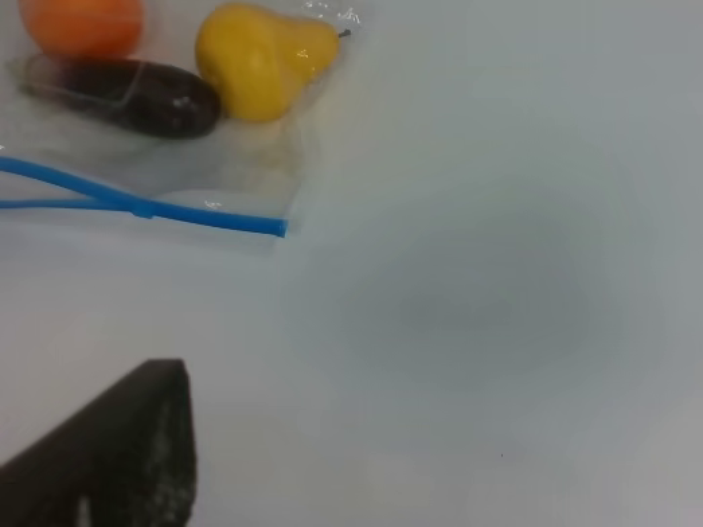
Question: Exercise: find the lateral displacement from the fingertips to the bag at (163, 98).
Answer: left by 15.8 cm

